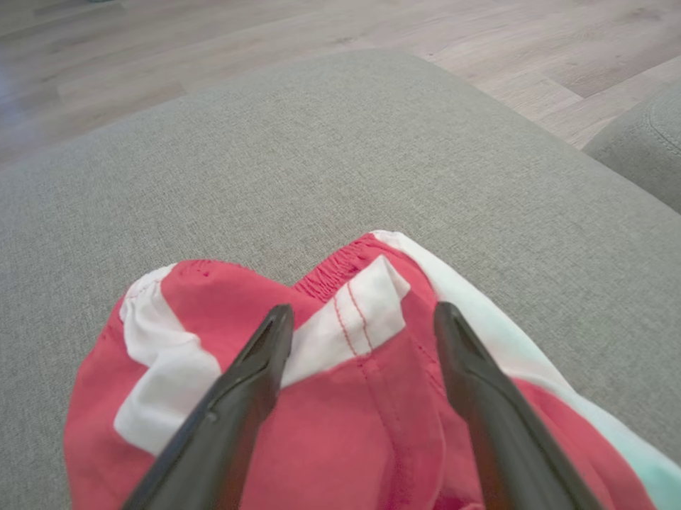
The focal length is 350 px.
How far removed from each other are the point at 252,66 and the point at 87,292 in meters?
1.207

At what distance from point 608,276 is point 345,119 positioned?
0.241 m

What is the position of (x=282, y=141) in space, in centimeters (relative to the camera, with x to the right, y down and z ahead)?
(-4.9, -9.7, 31.0)

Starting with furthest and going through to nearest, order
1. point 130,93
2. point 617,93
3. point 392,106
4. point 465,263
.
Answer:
point 130,93 → point 617,93 → point 392,106 → point 465,263

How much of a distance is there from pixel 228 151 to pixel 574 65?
4.305ft

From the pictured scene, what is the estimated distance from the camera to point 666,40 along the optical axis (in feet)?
4.087

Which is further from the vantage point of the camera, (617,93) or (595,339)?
(617,93)

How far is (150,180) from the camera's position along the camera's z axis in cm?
28.8

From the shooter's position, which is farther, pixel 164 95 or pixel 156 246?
pixel 164 95

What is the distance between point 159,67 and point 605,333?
1.566 m

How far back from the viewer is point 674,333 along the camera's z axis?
6.33 inches

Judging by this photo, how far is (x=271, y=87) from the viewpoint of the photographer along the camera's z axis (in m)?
0.369

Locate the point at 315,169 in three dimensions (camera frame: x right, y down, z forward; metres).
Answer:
(-0.019, -0.065, 0.275)

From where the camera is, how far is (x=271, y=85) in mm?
369

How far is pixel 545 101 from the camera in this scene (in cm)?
101.3

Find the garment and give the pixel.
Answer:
(357, 424)

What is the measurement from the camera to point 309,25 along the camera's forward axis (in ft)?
4.828

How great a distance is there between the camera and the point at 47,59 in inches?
57.66
